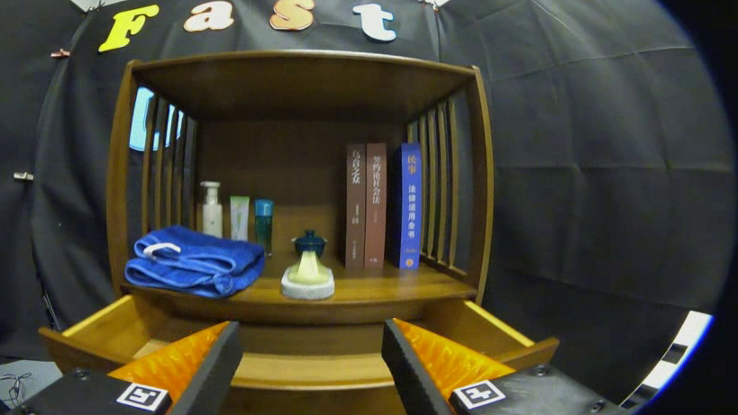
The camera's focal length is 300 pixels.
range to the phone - No phone in view.
